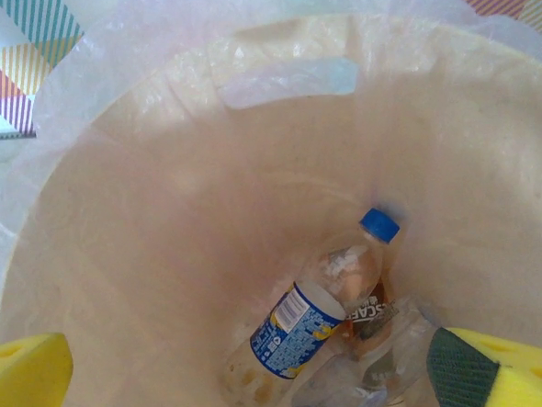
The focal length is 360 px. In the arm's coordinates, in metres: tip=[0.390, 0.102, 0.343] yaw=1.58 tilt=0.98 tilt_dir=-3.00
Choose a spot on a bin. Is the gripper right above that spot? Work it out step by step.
Bin: at (139, 258)
Spot straight below the gripper: (308, 398)
Offset right in the picture ≈ -0.099 m
Offset up in the picture ≈ 0.080 m
Picture right, in the arm's axes = (cos(yaw), sin(yaw)) = (cos(1.58), sin(1.58)) = (-0.009, 1.000)
Picture up, in the arm's axes = (-sin(yaw), cos(yaw)) = (-1.000, -0.009)
Move = offset right · picture right + offset up · picture up = -0.099 · (-0.009, 1.000) + 0.080 · (-1.000, -0.009) = (-0.079, -0.100) m
New position = tip + move = (0.390, 0.102) + (-0.079, -0.100) = (0.311, 0.002) m
Length of the move = √((-0.079)² + (-0.100)²) = 0.127 m
Lined up (within 0.02 m)? 0.127 ≥ 0.02, so no
